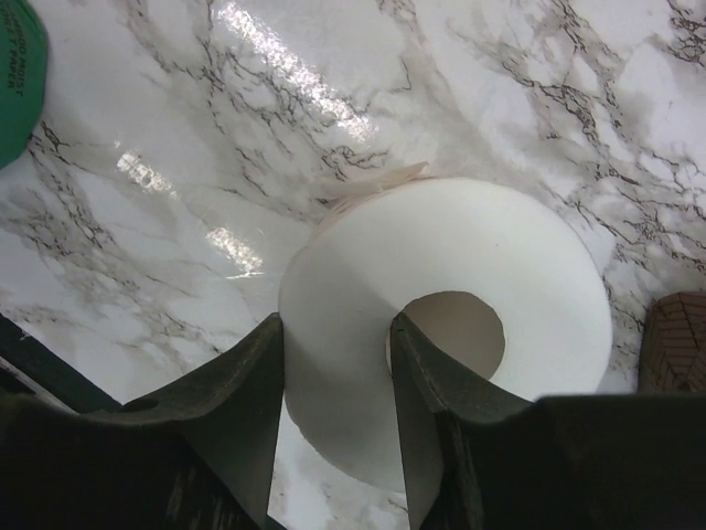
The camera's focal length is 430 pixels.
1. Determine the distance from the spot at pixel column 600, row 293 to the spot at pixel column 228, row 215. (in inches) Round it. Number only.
7
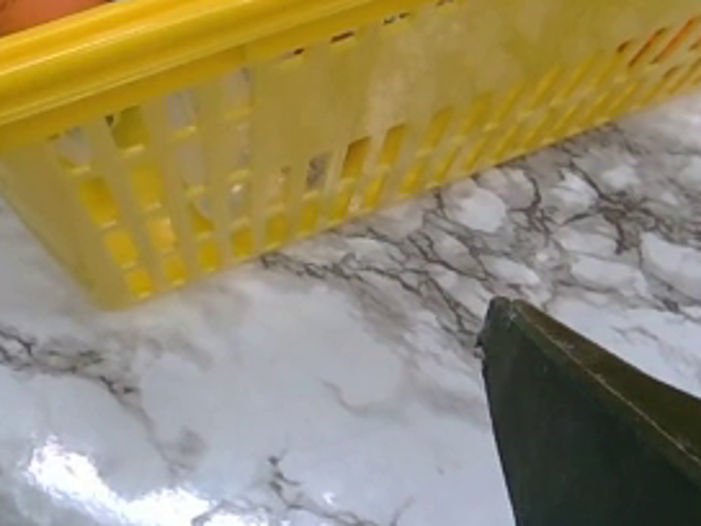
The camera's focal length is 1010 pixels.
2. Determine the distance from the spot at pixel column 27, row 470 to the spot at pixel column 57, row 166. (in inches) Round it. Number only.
7
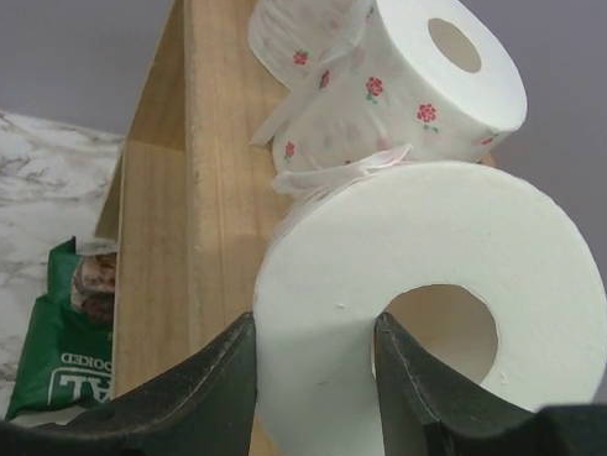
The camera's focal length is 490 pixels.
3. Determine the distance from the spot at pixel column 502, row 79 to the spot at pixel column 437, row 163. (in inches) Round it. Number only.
7
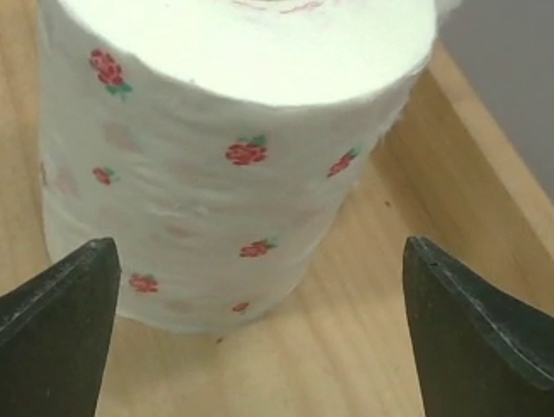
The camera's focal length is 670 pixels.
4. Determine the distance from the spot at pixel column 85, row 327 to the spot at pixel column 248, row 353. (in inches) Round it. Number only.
4
